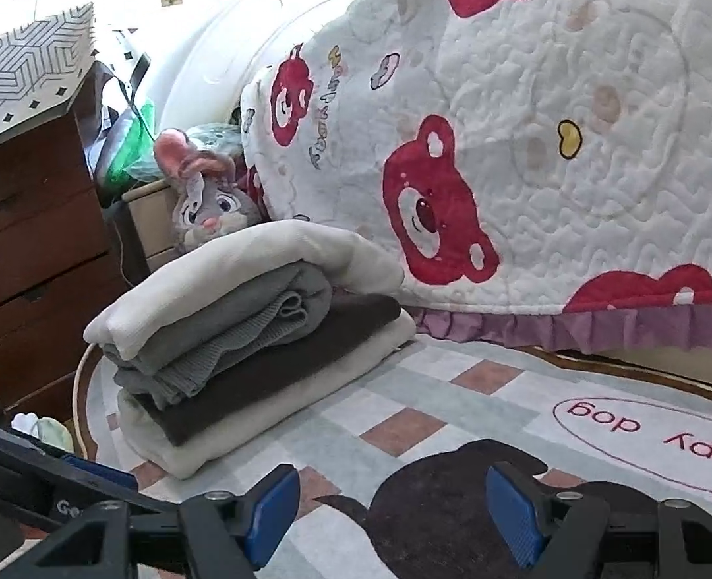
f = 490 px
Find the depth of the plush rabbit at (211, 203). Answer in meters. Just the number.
1.095

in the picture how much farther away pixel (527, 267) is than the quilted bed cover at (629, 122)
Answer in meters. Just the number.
0.165

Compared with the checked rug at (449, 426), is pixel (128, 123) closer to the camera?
no

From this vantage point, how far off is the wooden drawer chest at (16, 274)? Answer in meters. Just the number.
0.790

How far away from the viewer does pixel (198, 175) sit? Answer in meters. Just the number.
1.080

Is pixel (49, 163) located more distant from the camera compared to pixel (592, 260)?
yes

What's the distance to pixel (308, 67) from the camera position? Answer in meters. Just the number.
0.949

